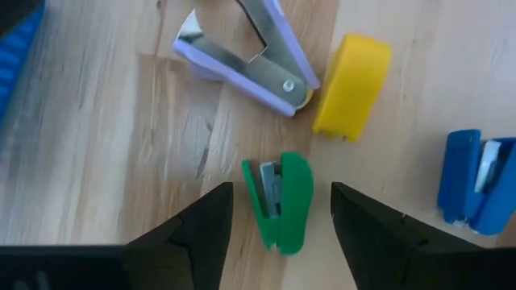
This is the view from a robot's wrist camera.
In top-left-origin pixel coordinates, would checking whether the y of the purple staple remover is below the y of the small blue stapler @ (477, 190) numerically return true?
yes
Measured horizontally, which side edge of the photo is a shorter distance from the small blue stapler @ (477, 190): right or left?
right
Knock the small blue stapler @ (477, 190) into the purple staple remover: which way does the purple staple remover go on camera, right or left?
left
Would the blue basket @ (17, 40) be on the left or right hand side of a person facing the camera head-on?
right
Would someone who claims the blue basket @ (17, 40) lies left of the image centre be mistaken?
no
